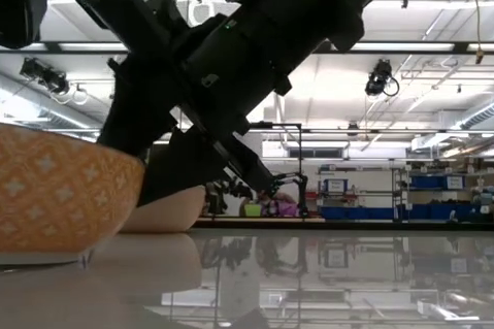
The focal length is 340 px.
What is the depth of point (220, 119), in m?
0.248
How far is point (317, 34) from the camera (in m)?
0.236
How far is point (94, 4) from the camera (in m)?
0.140
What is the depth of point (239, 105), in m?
0.221
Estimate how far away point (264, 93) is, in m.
0.234
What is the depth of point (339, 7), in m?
0.238
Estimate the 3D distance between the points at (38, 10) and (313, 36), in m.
0.173
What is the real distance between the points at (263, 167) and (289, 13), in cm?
11.4
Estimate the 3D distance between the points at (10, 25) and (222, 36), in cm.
12.8
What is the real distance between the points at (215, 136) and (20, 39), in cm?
13.5
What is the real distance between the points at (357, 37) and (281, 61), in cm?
6.2
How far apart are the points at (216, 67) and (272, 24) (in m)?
0.047
